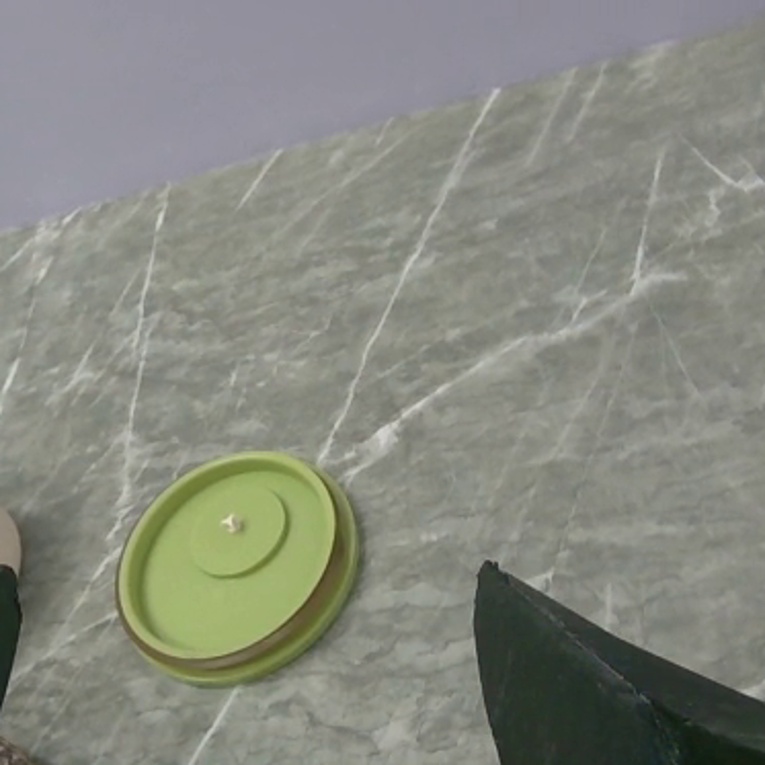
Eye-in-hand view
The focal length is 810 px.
From which side should air be blown at the green lid to move it away from the photo's middle, left or right?
right
If a spotlight crossed the photo starting at the left edge, would it light the green lid after or before lighting the centre?
before
